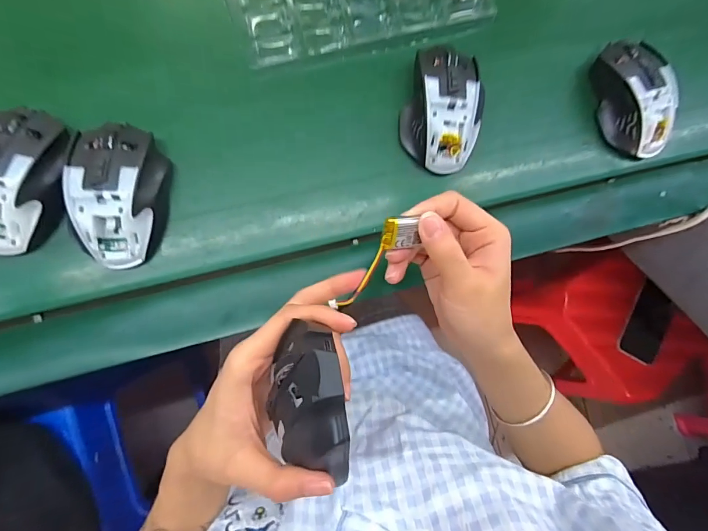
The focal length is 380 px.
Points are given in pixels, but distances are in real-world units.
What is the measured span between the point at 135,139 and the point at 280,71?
141mm

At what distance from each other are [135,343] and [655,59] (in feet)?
1.800

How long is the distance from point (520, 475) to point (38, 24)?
78.3 centimetres

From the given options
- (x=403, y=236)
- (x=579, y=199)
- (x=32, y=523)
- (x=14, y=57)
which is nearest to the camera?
(x=403, y=236)

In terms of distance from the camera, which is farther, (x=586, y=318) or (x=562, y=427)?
(x=586, y=318)

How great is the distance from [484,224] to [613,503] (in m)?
0.238

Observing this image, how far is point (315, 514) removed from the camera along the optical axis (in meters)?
0.272

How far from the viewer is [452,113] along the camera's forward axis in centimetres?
33.7

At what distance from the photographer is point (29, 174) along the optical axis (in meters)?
0.291

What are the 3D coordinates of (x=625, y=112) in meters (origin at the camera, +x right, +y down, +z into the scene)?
(0.267, -0.151, 0.372)

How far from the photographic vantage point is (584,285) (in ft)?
2.353

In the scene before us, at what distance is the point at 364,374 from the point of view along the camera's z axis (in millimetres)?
476

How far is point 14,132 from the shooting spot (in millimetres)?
295

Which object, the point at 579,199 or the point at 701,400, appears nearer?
the point at 579,199

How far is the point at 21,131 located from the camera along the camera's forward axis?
11.75 inches

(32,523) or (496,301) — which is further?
(32,523)

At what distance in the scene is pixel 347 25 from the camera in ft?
1.191

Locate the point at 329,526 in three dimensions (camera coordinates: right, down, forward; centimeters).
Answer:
(-1.7, 17.9, 26.0)

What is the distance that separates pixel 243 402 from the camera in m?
0.217

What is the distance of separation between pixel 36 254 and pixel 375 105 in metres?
0.324

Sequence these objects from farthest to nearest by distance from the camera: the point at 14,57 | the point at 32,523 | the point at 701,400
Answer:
the point at 701,400 > the point at 14,57 > the point at 32,523

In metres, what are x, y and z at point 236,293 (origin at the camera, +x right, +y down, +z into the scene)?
(-0.104, 0.025, 0.335)

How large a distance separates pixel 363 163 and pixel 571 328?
57.7 centimetres
